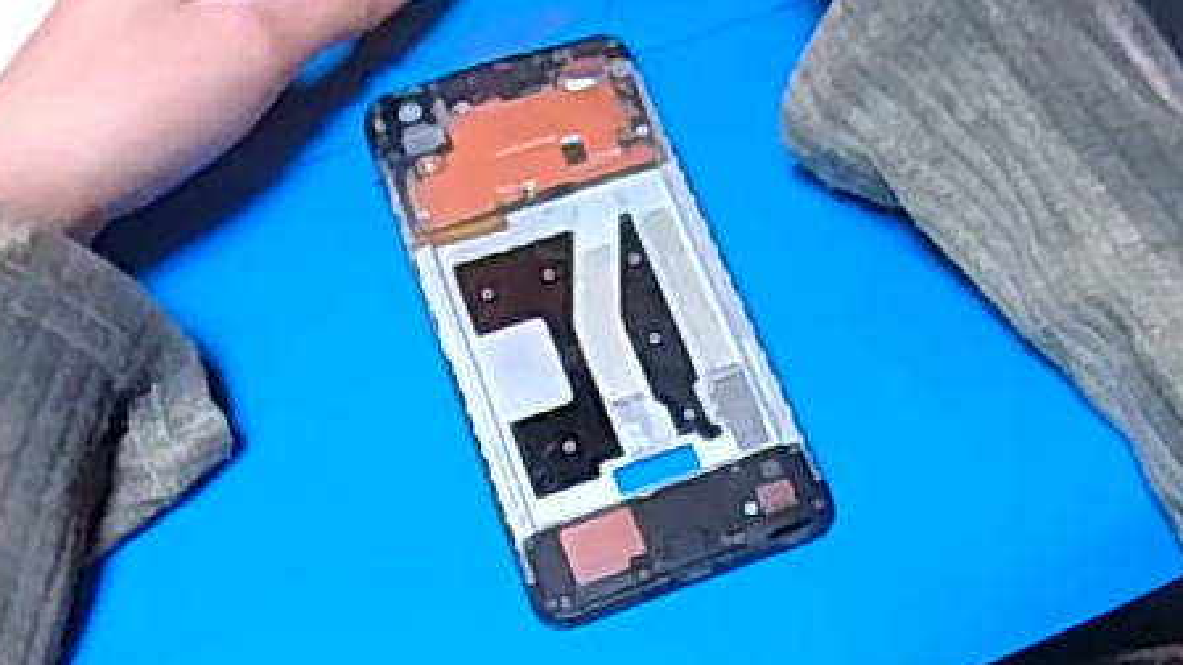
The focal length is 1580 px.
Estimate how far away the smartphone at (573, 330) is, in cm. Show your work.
Edge pixels: (504, 58), (687, 586)
Physical size parallel to the image plane: about 13.5 cm
Size in pixels = sqrt((687 - 504)^2 + (586 - 58)^2) = 559 px
Depth = focal length * physical size / size in pixels = 1580 * 13.5 / 559 = 38.2 cm
